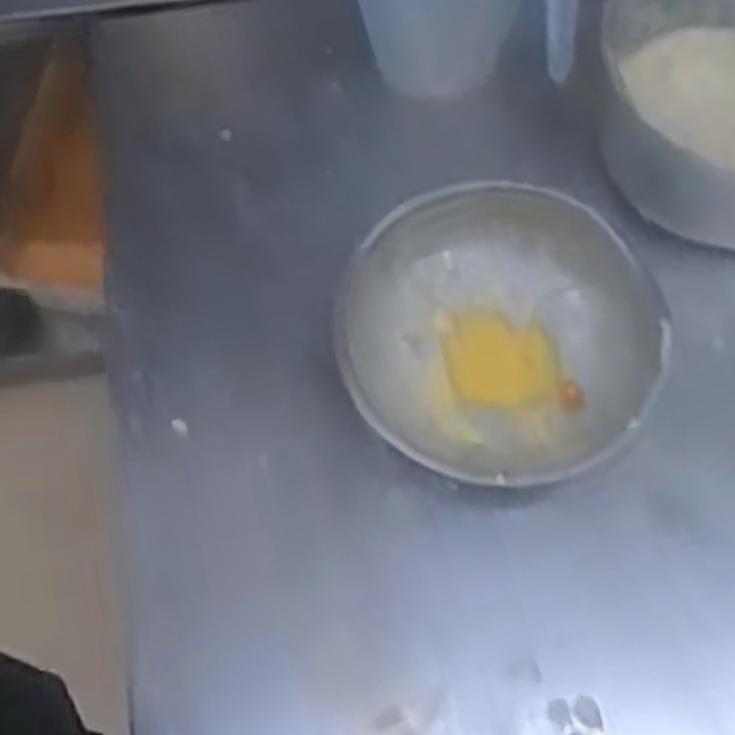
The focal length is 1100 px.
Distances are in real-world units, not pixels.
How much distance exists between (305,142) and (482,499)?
14.24 inches

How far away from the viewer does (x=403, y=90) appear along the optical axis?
0.907m

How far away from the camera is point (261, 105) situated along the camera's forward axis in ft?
3.114

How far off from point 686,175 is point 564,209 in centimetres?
8.9

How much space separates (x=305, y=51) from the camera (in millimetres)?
935

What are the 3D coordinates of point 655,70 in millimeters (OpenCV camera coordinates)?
(236, -243, 877)

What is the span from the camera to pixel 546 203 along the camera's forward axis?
0.769 m

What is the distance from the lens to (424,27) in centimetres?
86.4

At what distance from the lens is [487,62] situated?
851mm

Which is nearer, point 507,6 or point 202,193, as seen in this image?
point 507,6

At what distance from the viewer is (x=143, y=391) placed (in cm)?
77.5

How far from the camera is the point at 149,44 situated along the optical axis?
94.0cm

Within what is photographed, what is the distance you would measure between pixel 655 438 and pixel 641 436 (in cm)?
1.0

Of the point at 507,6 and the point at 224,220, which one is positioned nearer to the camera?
the point at 507,6

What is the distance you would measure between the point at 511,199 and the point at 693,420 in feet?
0.658

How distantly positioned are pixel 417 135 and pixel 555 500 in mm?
329

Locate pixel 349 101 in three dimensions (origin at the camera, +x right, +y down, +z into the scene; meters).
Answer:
(-0.015, -0.229, 0.929)

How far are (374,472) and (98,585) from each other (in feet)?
3.599

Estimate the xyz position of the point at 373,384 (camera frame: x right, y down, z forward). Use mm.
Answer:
(4, 10, 729)

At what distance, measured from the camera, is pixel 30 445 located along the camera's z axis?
1721 mm
